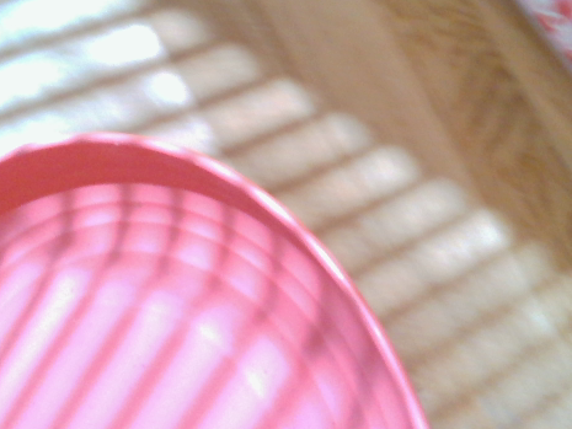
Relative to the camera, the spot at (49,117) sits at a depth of 12.0 in.
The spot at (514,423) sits 14.3 in from the camera.
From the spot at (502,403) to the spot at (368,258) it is 3.7 in.
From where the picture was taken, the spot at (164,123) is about 12.6 in away.
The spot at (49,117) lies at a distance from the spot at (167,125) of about 1.9 in.
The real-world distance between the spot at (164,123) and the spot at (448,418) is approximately 7.3 in.
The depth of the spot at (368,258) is 13.7 in.
